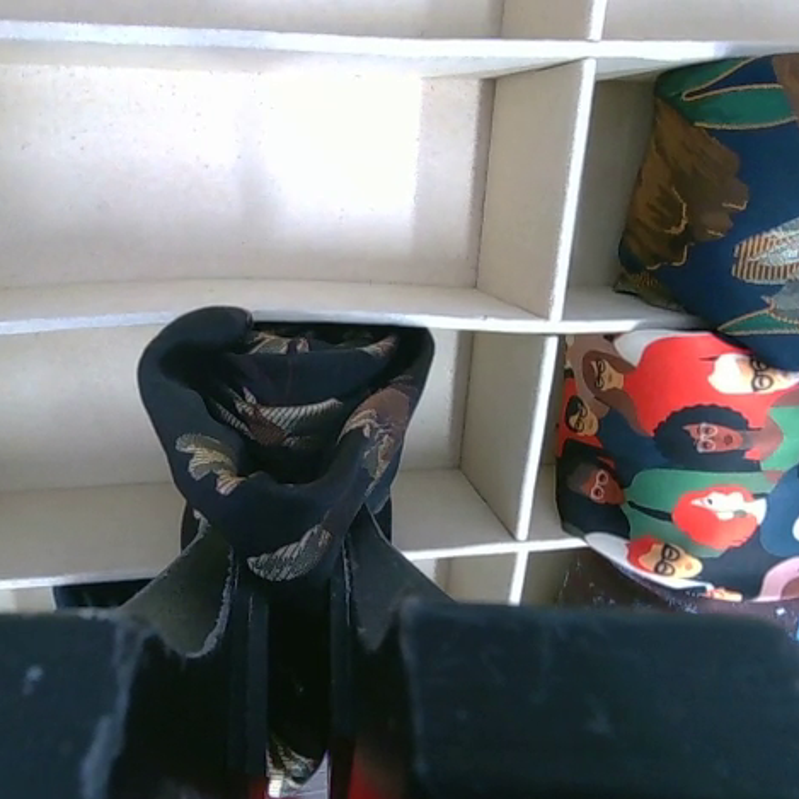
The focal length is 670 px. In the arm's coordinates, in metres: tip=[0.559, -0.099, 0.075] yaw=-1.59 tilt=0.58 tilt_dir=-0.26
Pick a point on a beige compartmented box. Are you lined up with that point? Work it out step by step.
Beige compartmented box: at (515, 186)
Where the gripper would land: (271, 419)
Offset right in the picture ≈ 0.060 m
Offset up in the picture ≈ 0.066 m
Picture right, in the arm's axes = (cos(yaw), sin(yaw)) = (cos(-1.59), sin(-1.59)) = (-0.019, -1.000)
Picture up, in the arm's axes = (-sin(yaw), cos(yaw)) = (1.000, -0.019)
Move = offset right × picture right + offset up × picture up = 0.060 × (-0.019, -1.000) + 0.066 × (1.000, -0.019) = (0.065, -0.061) m
Goal = tip + move = (0.559, -0.099) + (0.065, -0.061) = (0.624, -0.160) m
Distance to move = √(0.065² + (-0.061)²) = 0.089 m
Lined up (within 0.02 m)? 0.089 ≥ 0.02, so no
